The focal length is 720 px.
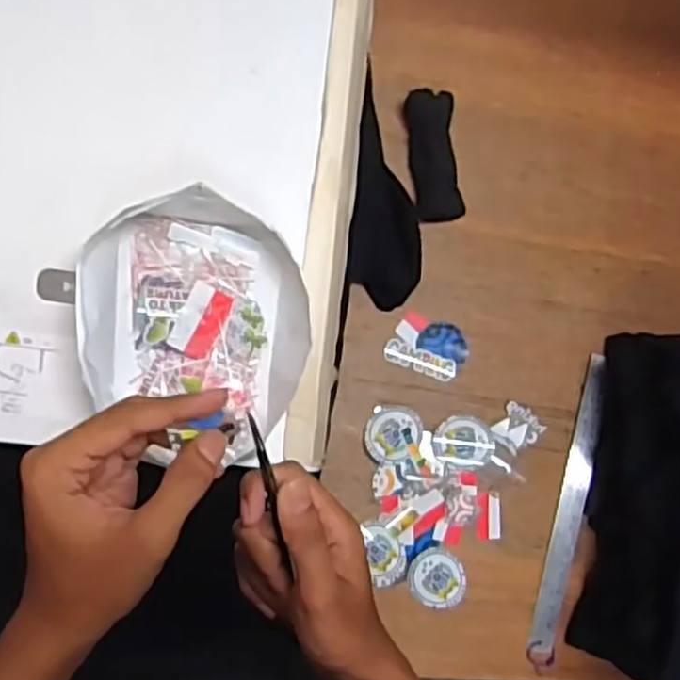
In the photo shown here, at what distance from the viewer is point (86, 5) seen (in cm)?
60.4

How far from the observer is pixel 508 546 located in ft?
2.462

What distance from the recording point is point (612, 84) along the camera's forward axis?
86.1 centimetres

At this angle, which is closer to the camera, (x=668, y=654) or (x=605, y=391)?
(x=668, y=654)

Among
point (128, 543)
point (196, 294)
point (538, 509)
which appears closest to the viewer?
point (128, 543)

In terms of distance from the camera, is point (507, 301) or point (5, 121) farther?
point (507, 301)

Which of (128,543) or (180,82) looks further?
(180,82)

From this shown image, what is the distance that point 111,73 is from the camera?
1.964ft

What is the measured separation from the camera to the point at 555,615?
0.745 m

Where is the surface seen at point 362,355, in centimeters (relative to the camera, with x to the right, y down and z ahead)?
(2.3, 2.5, 76.6)

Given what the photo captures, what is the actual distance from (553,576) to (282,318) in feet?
1.388

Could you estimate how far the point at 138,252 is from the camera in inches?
22.27

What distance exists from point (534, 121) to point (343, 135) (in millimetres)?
309

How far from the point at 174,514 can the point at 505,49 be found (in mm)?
680

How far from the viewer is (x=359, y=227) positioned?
777 millimetres

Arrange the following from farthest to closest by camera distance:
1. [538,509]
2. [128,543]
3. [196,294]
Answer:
[538,509]
[196,294]
[128,543]

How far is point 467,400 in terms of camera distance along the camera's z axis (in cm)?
77.5

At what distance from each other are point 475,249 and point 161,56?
35.8cm

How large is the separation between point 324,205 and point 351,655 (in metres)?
0.364

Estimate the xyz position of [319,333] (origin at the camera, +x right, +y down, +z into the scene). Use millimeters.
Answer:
(-16, 2, 589)

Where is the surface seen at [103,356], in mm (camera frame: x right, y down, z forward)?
(-168, 17, 519)

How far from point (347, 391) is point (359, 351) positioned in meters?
0.043

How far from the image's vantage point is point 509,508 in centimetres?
76.3
